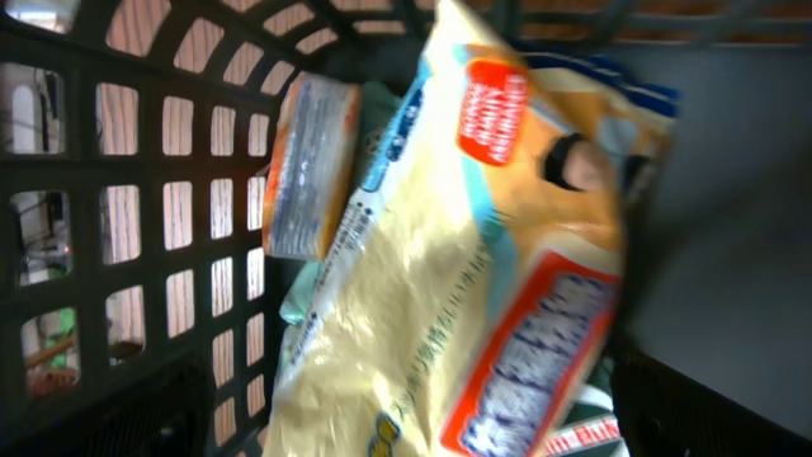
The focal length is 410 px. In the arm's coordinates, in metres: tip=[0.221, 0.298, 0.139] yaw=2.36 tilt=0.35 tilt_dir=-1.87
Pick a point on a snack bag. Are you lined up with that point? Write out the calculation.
Snack bag: pixel (454, 328)
Spot straight below the gripper: (434, 293)
Gap right in the picture ≈ 0.008 m
Gap up in the picture ≈ -0.011 m
Picture right, in the arm's axes = (cos(yaw), sin(yaw)) = (cos(2.36), sin(2.36)) = (-0.710, 0.704)
Picture up, in the arm's axes = (-sin(yaw), cos(yaw)) = (-0.704, -0.710)
Move = gap right * picture right + gap up * picture up = 0.008 * (-0.710, 0.704) + (-0.011) * (-0.704, -0.710) = (0.002, 0.013) m
New position = tip + move = (0.221, 0.298) + (0.002, 0.013) = (0.223, 0.311) m
Distance to move = sqrt(0.002^2 + 0.013^2) = 0.013 m
Lined up (within 0.02 m)? 0.013 < 0.02, so yes
